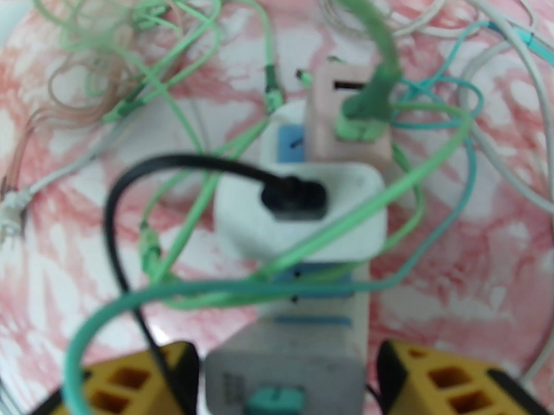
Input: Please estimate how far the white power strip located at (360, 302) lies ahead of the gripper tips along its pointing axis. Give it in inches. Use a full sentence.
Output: In the gripper's forward direction, the gap from the tips to the white power strip located at (360, 302) measures 1.7 in.
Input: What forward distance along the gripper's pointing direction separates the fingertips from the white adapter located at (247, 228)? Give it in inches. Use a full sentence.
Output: Along the gripper's pointing direction, the white adapter located at (247, 228) lies ahead of the fingertips by 0.6 in.
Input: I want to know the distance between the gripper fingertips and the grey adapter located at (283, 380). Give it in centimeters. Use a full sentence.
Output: Right now, the grey adapter located at (283, 380) is 0.8 cm from the gripper tips.
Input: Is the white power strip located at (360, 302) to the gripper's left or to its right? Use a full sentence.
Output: Measured against the claw, the white power strip located at (360, 302) lies right.
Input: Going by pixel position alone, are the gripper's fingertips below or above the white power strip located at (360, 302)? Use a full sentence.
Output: In the picture, the gripper's fingertips are below the white power strip located at (360, 302).
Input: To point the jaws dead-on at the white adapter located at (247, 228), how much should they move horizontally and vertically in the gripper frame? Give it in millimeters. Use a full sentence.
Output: In gripper coordinates, pointing the fingers straight at the white adapter located at (247, 228) calls for a shift of 13 mm left and 40 mm up.
